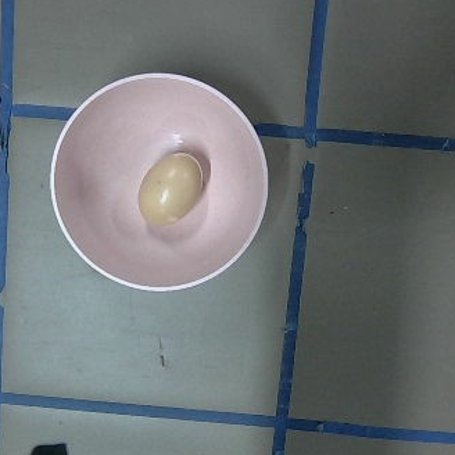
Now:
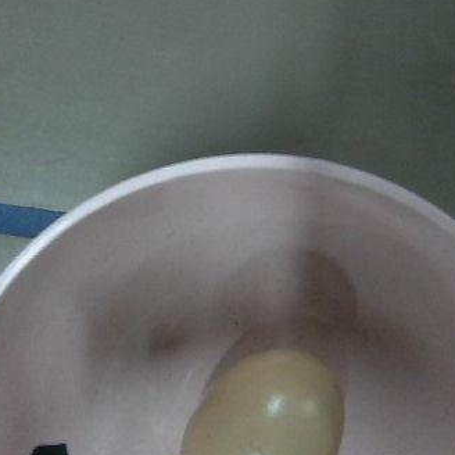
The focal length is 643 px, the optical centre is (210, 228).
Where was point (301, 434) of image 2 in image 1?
[183, 184]
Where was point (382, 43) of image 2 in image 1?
[219, 25]
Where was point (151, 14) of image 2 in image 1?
[119, 20]
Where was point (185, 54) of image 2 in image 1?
[135, 36]
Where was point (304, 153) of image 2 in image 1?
[189, 76]
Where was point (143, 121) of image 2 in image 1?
[119, 67]
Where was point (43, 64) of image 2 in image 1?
[76, 45]
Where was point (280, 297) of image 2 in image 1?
[181, 138]
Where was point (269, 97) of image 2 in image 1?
[172, 52]
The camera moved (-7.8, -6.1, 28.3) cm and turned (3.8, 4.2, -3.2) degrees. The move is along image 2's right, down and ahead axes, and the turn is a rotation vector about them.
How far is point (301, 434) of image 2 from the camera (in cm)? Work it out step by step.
Same point in image 1: (183, 184)
Lens distortion: small
Corrected for the turn = (183, 184) rotated by (-3.8, -4.2, 3.2) degrees = (137, 224)
Disparity in y = 224 - 434 = -210 px
Pixels from centre = 224 - 228 = -4 px
Depth = (focal length × move down - pixels from centre × move ahead) / disparity = (643 × (-6.1) - (-4) × 28.3) / (-210) = (-3922.3 - (-113.2)) / (-210) = -3809.1 / (-210) = 18.1 cm
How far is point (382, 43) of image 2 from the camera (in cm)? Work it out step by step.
Same point in image 1: (219, 25)
Lens distortion: small
Corrected for the turn = (219, 25) rotated by (-3.8, -4.2, 3.2) degrees = (182, 70)
Disparity in x = 182 - 382 = -200 px
Pixels from centre = 182 - 210 = -28 px
Depth = (focal length × move right - pixels from centre × move ahead) / disparity = (643 × (-7.8) - (-28) × 28.3) / (-200) = (-5015.4 - (-792.4)) / (-200) = -4223 / (-200) = 21.1 cm
